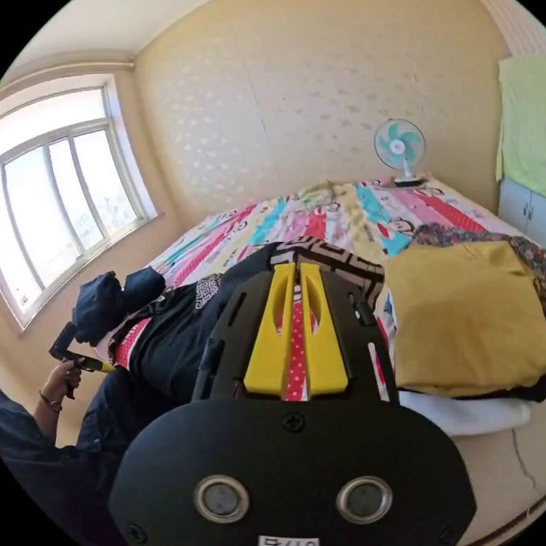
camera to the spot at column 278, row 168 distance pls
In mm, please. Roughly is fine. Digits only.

1458

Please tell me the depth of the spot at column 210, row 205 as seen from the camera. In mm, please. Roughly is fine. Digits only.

1858

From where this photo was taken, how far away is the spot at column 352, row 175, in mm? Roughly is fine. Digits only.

1304

